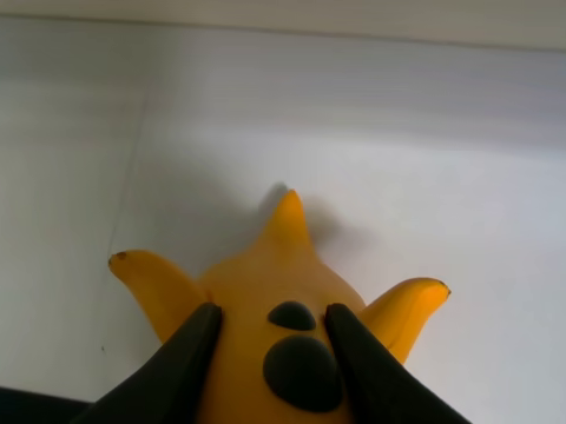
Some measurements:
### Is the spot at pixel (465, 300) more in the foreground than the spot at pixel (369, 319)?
nope

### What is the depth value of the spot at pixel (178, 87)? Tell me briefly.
It's 0.191 m away.

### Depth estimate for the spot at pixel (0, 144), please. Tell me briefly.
0.182 m or so.

